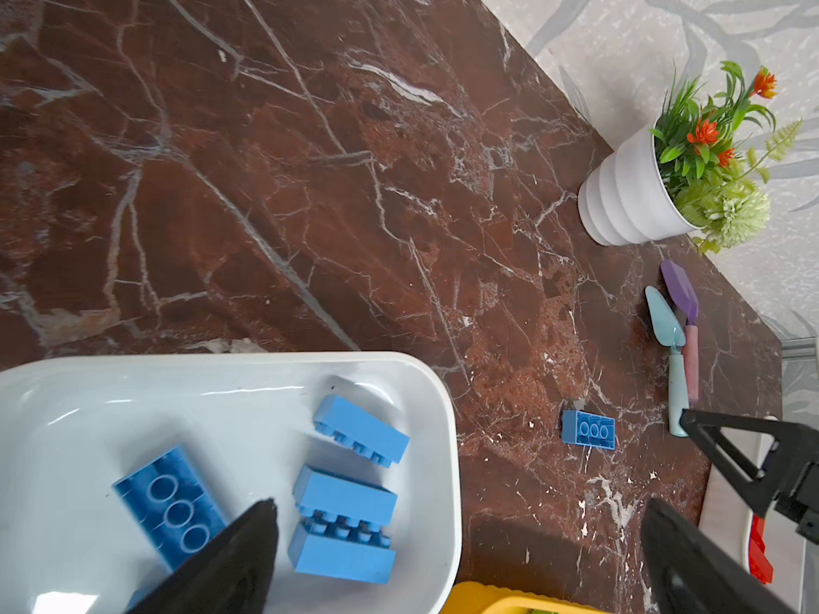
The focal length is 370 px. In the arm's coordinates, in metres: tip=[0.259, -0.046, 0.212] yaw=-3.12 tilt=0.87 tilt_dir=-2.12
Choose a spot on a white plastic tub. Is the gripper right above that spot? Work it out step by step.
White plastic tub: at (57, 427)
Where the gripper would land: (300, 450)
Error right in the image ≈ -0.126 m
Error up in the image ≈ 0.020 m
Image right, in the arm's axes = (cos(yaw), sin(yaw)) = (cos(-3.12), sin(-3.12)) = (-1.000, -0.022)
Image up, in the arm's axes = (-sin(yaw), cos(yaw)) = (0.022, -1.000)
Move = error right × image right + error up × image up = -0.126 × (-1.000, -0.022) + 0.020 × (0.022, -1.000) = (0.126, -0.017) m
New position = tip + move = (0.259, -0.046) + (0.126, -0.017) = (0.385, -0.063) m
Length of the move = √(0.126² + (-0.017)²) = 0.127 m
Lined up (within 0.02 m)? 0.127 ≥ 0.02, so no
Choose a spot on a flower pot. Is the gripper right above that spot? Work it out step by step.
Flower pot: at (628, 212)
Where the gripper would land: (300, 450)
Error right in the image ≈ 0.318 m
Error up in the image ≈ 0.227 m
Image right, in the arm's axes = (cos(yaw), sin(yaw)) = (cos(-3.12), sin(-3.12)) = (-1.000, -0.022)
Image up, in the arm's axes = (-sin(yaw), cos(yaw)) = (0.022, -1.000)
Move = error right × image right + error up × image up = 0.318 × (-1.000, -0.022) + 0.227 × (0.022, -1.000) = (-0.313, -0.234) m
New position = tip + move = (0.259, -0.046) + (-0.313, -0.234) = (-0.054, -0.280) m
Length of the move = √((-0.313)² + (-0.234)²) = 0.391 m
Lined up (within 0.02 m)? 0.391 ≥ 0.02, so no
